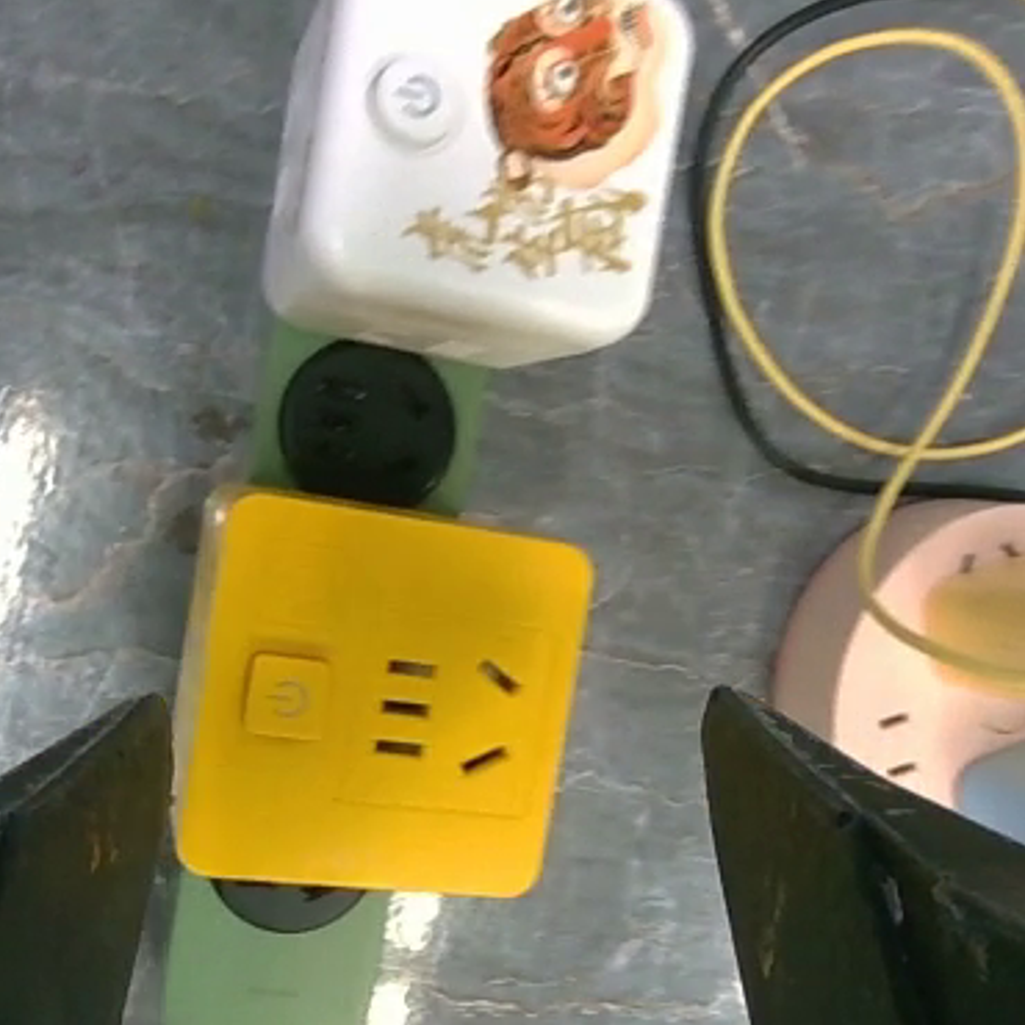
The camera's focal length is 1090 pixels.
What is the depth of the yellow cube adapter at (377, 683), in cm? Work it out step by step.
Real size ≈ 5.9 cm
Edge pixels: (347, 885), (403, 513)
Size in the image = √((403 - 347)² + (885 - 513)²) = 376 px
Depth = focal length × real size / size in the image = 1090 × 5.9 / 376 = 17.1 cm
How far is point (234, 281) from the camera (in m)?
0.243
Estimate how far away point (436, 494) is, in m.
0.229
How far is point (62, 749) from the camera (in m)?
0.125
